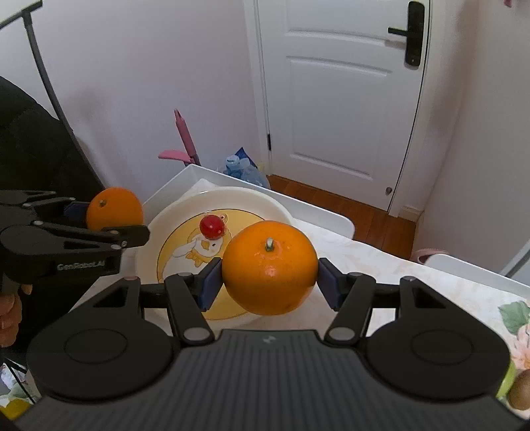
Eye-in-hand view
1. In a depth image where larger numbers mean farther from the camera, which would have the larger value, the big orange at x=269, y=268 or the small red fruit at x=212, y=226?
the small red fruit
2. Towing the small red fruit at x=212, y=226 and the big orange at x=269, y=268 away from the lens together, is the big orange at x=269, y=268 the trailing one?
yes
